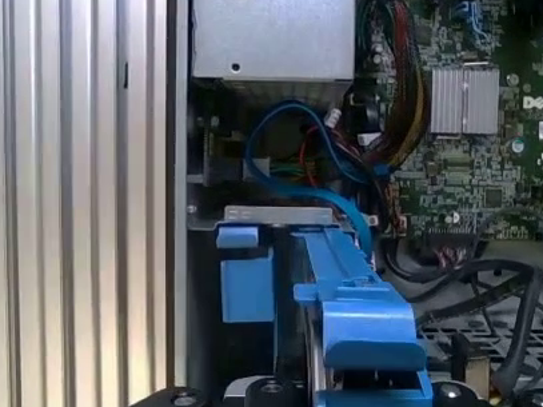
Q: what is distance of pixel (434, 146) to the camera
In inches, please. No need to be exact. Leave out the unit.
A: 13
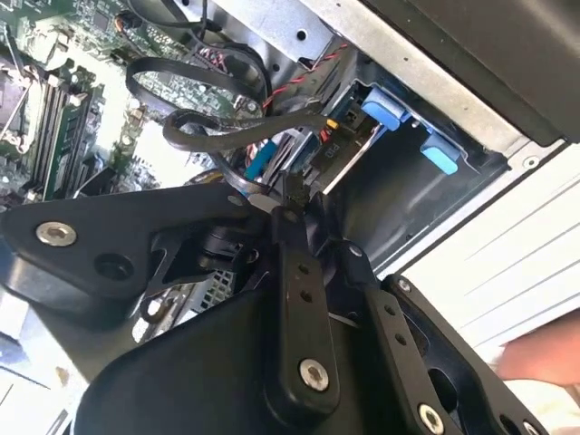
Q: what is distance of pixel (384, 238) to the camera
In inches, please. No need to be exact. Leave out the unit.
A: 8
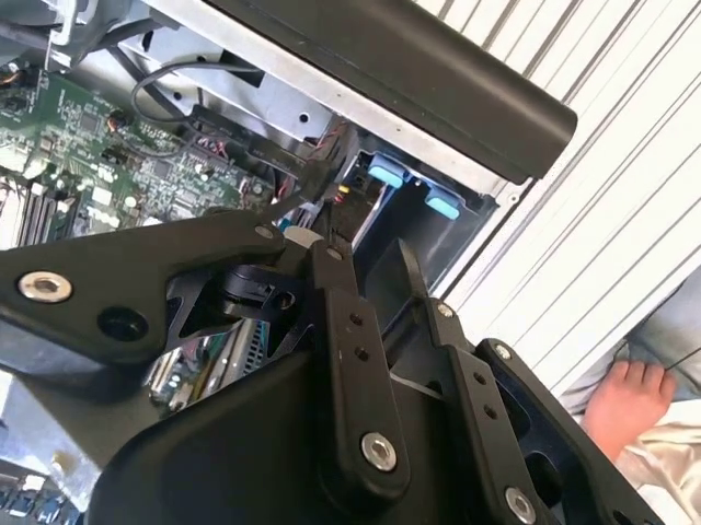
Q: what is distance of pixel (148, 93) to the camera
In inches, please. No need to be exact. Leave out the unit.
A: 12
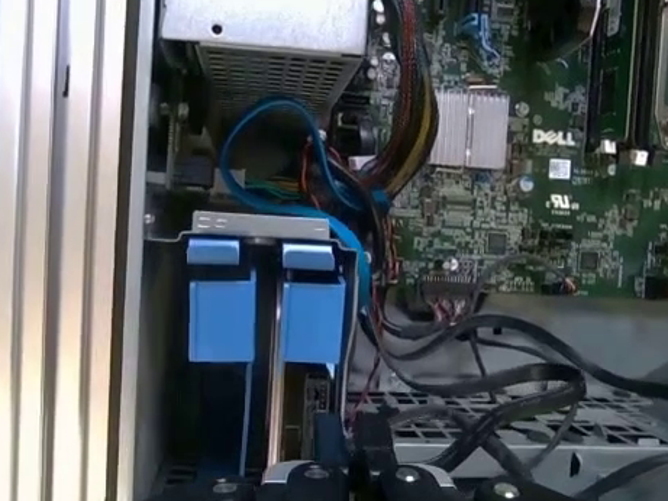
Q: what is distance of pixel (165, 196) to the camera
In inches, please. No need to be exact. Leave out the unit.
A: 8
